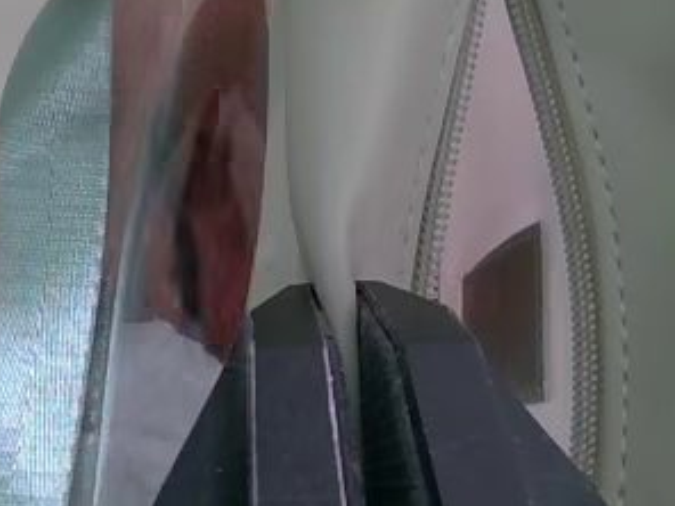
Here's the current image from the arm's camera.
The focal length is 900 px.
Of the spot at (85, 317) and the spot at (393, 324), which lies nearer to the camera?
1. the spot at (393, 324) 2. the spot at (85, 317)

1

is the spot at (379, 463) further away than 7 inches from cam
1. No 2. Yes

1

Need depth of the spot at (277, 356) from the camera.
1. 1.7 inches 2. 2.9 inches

2

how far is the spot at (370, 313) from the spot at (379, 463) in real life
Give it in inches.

0.6 inches

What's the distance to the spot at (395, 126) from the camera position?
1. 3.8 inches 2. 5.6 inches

1

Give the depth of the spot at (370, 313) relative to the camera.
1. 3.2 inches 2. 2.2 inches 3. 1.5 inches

1

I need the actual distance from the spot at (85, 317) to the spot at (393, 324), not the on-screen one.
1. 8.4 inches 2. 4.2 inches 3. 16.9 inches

2

